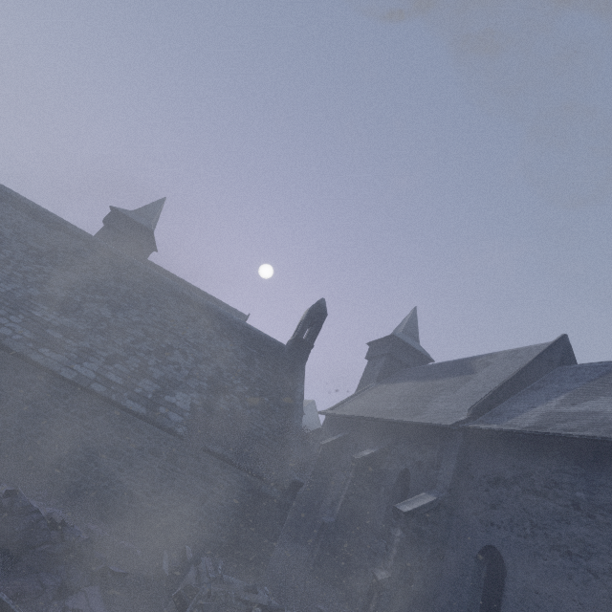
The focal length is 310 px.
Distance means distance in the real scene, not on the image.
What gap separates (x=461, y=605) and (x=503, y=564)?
1635 mm

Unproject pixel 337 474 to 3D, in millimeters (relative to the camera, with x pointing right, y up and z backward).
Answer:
(1725, -9368, -16984)

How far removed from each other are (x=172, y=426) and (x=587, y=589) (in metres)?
11.2

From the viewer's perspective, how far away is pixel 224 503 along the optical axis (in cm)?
1018

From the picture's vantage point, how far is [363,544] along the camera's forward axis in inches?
481

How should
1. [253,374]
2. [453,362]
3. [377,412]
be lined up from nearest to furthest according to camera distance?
[253,374] < [377,412] < [453,362]

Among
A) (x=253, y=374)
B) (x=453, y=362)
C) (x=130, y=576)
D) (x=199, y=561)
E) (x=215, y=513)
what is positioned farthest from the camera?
(x=453, y=362)

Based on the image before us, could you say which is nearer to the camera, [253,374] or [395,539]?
[395,539]

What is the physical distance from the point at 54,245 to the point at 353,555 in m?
19.6

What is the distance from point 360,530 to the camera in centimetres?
1282

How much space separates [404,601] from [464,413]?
20.1ft

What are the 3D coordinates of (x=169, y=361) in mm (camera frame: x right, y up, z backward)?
(-5629, -2311, -12641)

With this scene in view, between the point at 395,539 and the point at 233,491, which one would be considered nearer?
the point at 395,539

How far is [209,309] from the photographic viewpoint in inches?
704

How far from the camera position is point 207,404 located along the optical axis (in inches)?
467

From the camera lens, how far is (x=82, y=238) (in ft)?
55.9

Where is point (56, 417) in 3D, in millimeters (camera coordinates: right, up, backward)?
(-7734, -3459, -9500)

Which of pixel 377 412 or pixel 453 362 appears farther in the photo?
pixel 453 362

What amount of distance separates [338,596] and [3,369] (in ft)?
47.1

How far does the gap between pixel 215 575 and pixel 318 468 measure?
9.81 meters

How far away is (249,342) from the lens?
17031mm

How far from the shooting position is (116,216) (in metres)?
29.0

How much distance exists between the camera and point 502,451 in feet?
31.3
